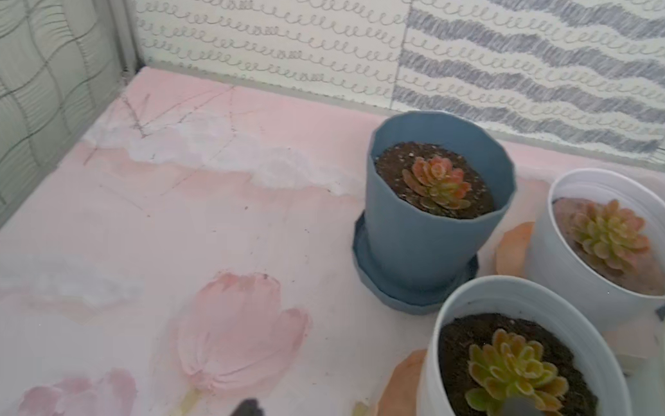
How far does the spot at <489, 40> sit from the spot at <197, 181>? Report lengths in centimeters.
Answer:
Somewhere around 40.5 centimeters.
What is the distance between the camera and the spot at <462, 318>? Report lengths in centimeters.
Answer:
About 31.7 centimeters from the camera.
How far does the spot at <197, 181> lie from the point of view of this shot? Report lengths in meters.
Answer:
0.508 meters.
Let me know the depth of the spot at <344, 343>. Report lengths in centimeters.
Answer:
I'd estimate 39.9 centimeters.
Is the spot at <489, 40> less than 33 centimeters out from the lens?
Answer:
No.
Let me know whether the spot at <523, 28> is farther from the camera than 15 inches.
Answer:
Yes.
